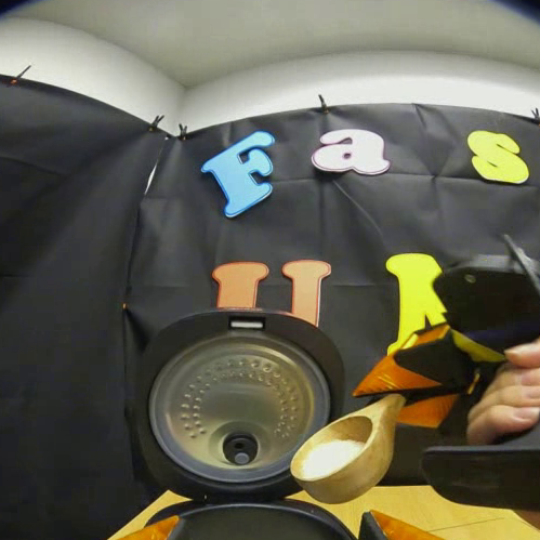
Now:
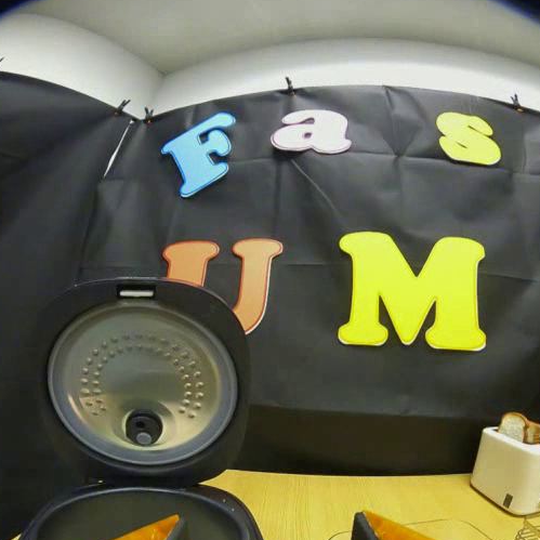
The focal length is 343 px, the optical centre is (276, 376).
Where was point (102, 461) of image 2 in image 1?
[198, 481]
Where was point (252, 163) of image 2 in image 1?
[295, 184]
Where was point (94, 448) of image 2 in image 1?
[191, 469]
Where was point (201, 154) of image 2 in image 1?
[243, 173]
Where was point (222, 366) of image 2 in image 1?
[318, 391]
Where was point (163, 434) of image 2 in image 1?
[259, 454]
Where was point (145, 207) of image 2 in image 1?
[190, 226]
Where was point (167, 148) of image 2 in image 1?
[207, 167]
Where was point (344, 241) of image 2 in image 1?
[391, 263]
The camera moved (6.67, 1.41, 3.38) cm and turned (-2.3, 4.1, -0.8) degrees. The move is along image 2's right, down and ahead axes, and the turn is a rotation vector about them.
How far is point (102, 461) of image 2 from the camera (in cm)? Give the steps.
Same point in image 1: (198, 481)
Lens distortion: too large to triangulate
Estimated depth ≈ 30.0 cm
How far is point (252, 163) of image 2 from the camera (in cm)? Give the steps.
Same point in image 1: (295, 184)
Lens distortion: too large to triangulate
Estimated depth ≈ 75.5 cm
